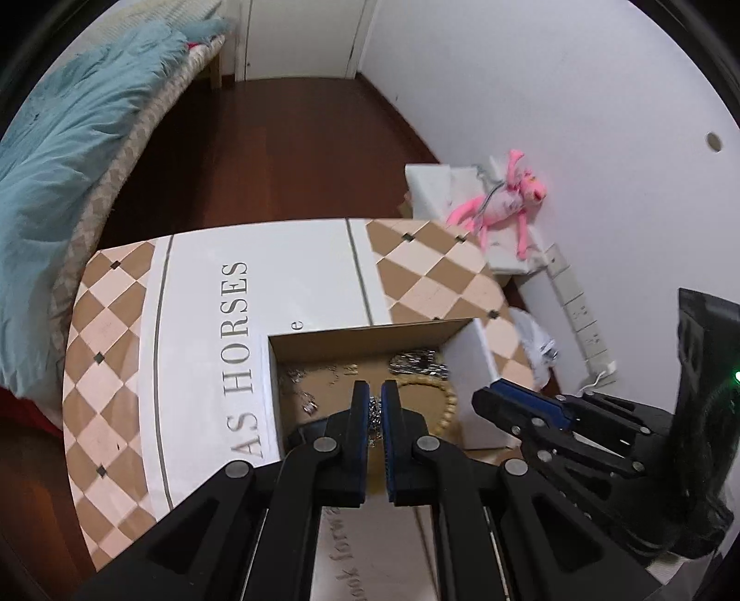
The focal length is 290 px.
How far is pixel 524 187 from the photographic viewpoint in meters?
0.666

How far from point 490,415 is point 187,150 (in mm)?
1472

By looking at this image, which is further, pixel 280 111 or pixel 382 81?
pixel 382 81

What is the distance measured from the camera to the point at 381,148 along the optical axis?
47.99 inches

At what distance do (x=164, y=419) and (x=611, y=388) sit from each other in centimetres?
94.4

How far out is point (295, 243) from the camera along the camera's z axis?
1.025 feet

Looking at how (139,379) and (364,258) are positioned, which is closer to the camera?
(139,379)

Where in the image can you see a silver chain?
(373, 416)

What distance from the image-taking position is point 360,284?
309 millimetres

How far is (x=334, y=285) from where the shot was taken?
0.989 ft

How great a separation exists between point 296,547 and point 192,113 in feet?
6.281

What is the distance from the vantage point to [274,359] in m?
0.220

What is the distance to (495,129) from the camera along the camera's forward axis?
0.780m

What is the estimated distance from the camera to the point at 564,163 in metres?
0.583

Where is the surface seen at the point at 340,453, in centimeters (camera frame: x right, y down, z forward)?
(-0.9, 4.2, 7.7)

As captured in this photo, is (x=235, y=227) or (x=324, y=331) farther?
(x=235, y=227)

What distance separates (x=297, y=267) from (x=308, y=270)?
0.013 meters

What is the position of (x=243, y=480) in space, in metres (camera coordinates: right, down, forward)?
(-0.034, 0.044, 0.060)
